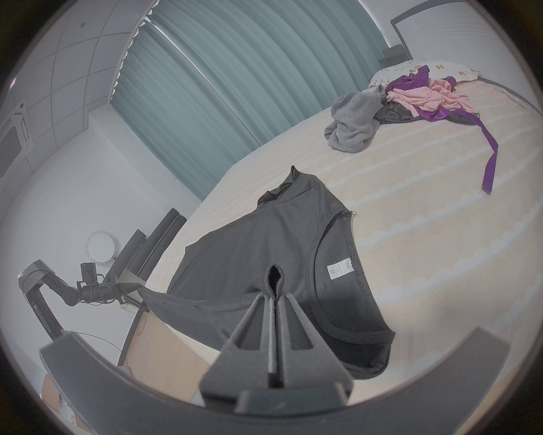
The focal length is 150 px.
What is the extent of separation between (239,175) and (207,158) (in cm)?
136.9

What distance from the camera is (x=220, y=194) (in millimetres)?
923

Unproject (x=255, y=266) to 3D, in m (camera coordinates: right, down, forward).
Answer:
(-0.031, 0.093, 0.270)

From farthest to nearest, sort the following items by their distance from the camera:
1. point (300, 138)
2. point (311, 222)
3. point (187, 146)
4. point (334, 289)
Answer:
point (187, 146) → point (300, 138) → point (311, 222) → point (334, 289)

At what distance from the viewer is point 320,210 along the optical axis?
9.80 inches

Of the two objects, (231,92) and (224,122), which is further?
(224,122)

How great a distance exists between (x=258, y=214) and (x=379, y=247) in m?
0.293

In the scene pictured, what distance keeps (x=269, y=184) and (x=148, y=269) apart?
7.302ft

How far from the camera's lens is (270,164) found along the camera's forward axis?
2.214ft

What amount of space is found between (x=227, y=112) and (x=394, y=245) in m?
1.879

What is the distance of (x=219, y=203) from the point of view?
2.492 ft

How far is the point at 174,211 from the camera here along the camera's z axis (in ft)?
7.184

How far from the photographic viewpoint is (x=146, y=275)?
1.571 meters

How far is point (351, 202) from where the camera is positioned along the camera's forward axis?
0.766 ft

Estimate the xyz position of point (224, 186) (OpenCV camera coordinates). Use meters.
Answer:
(-0.346, -0.231, 1.040)

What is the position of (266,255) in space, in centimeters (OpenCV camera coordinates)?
(-0.9, 7.1, 27.1)

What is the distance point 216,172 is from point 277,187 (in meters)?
1.976

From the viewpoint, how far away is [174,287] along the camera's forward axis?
420 mm

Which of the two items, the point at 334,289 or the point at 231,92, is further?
the point at 231,92

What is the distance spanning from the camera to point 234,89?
47.39 inches

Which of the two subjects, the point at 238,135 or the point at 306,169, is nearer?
the point at 306,169

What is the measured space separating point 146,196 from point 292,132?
2.351 metres

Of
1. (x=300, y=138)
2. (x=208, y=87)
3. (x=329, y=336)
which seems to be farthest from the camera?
(x=208, y=87)
